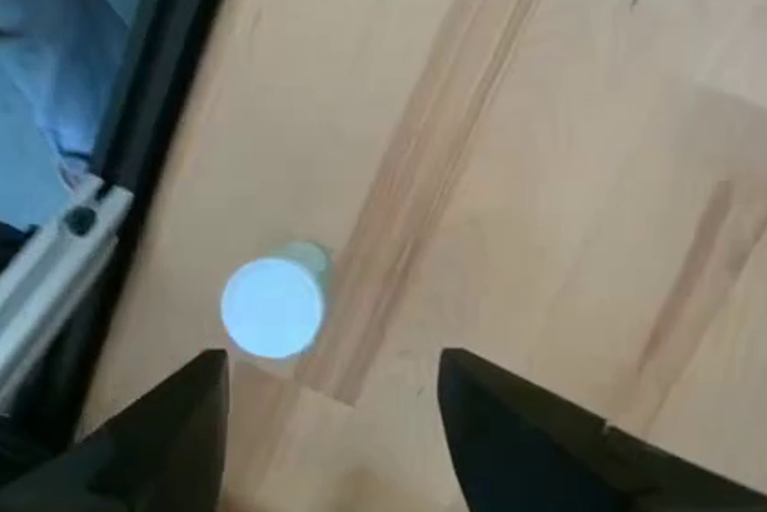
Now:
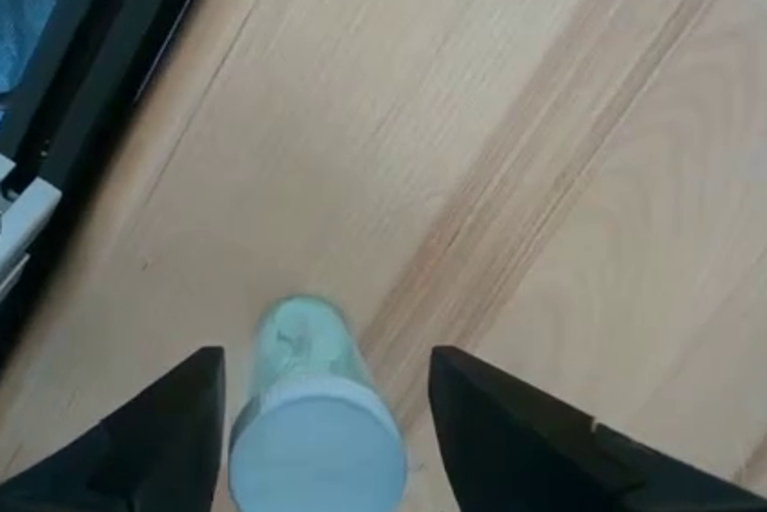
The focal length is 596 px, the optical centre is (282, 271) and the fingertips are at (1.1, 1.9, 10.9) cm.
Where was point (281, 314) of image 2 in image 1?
[280, 251]
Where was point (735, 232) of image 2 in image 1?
[601, 147]
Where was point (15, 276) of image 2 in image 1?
[110, 251]
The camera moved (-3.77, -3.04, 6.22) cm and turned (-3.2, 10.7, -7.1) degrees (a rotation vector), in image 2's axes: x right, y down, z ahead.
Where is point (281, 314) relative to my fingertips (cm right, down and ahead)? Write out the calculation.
Match in image 1: (280, 251)
Lens distortion: small
Without the rotation = (280, 251) rotated by (3.2, -10.7, 7.1) degrees = (172, 210)
Disparity in x = 172 - 281 = -109 px
Pixels from centre = 172 - 282 = -110 px
Depth = (focal length * move right - pixels from centre * move ahead) / disparity = (596 * (-3.77) - (-110) * 6.22) / (-109) = (-2246.92 - (-684.2)) / (-109) = -1562.72 / (-109) = 14.3 cm
Right of the camera = (x - centre x) * depth / focal length = (281 - 282) * 14.3 / 596 = 0.0 cm
Down from the camera = (y - centre y) * depth / focal length = (314 - 271) * 14.3 / 596 = 1.0 cm
From the fingertips = (right, down, depth) - fingertips = (0.0, 1.0, 14.3) - (1.1, 1.9, 10.9) = (-1.1, -0.9, 3.4) cm
If I closed now, would that point be between the fingertips? no
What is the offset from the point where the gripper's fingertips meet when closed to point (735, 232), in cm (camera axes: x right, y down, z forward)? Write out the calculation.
Match in image 1: (601, 147)
Lens distortion: small
Without the rotation = (601, 147) rotated by (3.2, -10.7, 7.1) degrees = (486, 154)
Disparity in x = 486 - 735 = -249 px
Pixels from centre = 486 - 282 = 204 px
Depth = (focal length * move right - pixels from centre * move ahead) / disparity = (596 * (-3.77) - 204 * 6.22) / (-249) = (-2246.92 - 1268.88) / (-249) = -3515.8 / (-249) = 14.1 cm
Right of the camera: about 10.9 cm
Down from the camera: about -0.9 cm
From the fingertips = (right, down, depth) - fingertips = (10.9, -0.9, 14.1) - (1.1, 1.9, 10.9) = (9.8, -2.8, 3.2) cm
If I closed now, would that point be between the fingertips? no
